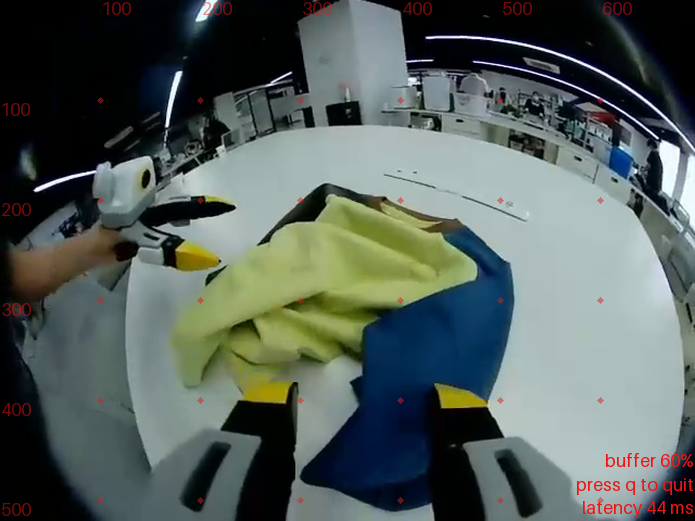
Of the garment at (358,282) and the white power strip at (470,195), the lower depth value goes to the garment.
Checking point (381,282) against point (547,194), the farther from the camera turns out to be point (547,194).
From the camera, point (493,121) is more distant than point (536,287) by 1289 mm.
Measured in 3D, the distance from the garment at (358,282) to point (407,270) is 50 mm.
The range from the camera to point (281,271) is 206 mm.
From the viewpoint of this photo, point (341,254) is 227 mm away.
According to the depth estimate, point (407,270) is 222 mm from the camera.
